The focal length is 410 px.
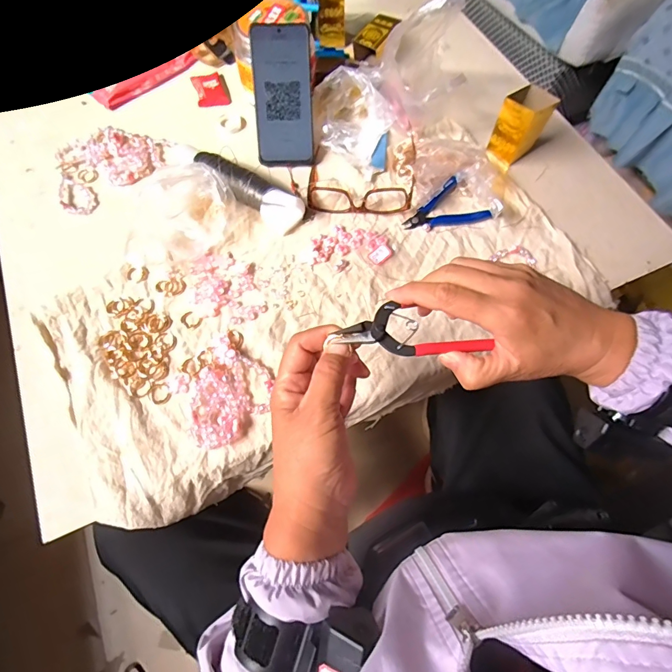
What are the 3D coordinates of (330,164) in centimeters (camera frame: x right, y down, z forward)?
(-0.8, -23.4, 55.9)

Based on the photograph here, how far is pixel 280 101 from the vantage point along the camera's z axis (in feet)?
1.731

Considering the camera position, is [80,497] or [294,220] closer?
[80,497]

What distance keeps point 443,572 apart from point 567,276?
386 millimetres

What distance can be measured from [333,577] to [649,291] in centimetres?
114.9

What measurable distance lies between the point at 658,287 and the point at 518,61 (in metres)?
0.708

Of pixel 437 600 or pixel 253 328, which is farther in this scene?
pixel 253 328

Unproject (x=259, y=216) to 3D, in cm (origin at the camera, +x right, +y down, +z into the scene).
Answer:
(-9.7, -15.2, 51.9)

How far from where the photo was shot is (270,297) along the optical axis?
48.0cm

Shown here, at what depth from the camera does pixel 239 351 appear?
17.73 inches

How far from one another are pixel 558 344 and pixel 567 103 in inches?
45.69

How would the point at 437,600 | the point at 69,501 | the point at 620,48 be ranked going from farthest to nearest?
1. the point at 620,48
2. the point at 69,501
3. the point at 437,600

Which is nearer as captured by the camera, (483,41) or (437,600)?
(437,600)

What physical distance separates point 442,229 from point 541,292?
25.3 centimetres

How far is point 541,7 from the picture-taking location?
0.965 meters

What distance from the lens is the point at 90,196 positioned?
0.529 m

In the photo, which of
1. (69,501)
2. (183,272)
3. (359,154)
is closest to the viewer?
(69,501)

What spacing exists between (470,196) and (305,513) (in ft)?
1.478

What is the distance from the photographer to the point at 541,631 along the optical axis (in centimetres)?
16.6

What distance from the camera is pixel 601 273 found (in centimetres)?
50.0

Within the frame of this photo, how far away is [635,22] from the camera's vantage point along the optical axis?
929 mm

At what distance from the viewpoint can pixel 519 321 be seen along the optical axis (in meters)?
0.278

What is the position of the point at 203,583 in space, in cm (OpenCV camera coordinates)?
(-13.9, 26.0, 43.0)
